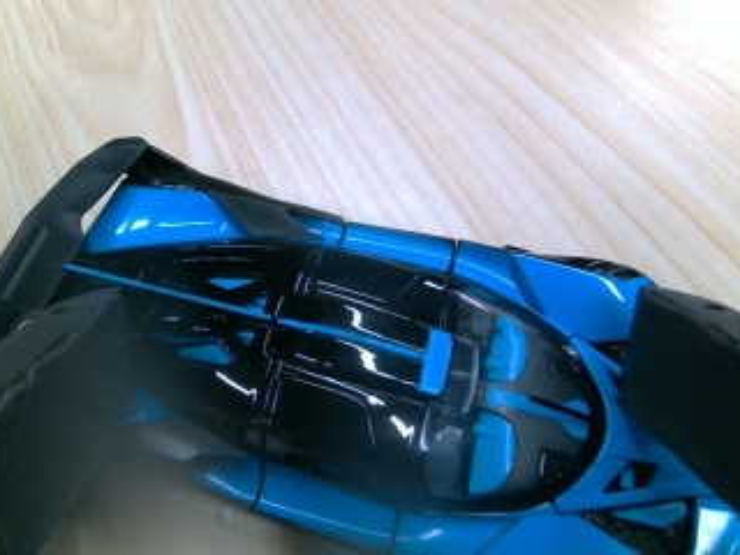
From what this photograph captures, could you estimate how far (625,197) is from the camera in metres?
0.14

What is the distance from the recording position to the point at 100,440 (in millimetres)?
69

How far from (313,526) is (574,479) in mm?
45

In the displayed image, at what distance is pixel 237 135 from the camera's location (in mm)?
156

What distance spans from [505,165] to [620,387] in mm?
79

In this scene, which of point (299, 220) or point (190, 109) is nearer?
point (299, 220)

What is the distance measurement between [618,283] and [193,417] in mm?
84

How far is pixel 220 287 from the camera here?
3.79 inches

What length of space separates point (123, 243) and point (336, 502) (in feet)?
0.23

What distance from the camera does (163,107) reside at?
16.2 centimetres

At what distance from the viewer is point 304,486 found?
0.09m

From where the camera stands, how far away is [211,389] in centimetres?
8.8

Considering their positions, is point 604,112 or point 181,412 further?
point 604,112

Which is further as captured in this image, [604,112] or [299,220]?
[604,112]

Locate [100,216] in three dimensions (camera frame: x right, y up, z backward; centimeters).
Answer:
(-5.9, 1.4, -10.6)

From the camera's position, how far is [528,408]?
0.301 feet

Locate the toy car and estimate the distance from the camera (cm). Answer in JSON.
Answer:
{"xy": [327, 373], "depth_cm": 8.6}

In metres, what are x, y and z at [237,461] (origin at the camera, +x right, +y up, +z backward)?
(-0.024, -0.033, -0.088)
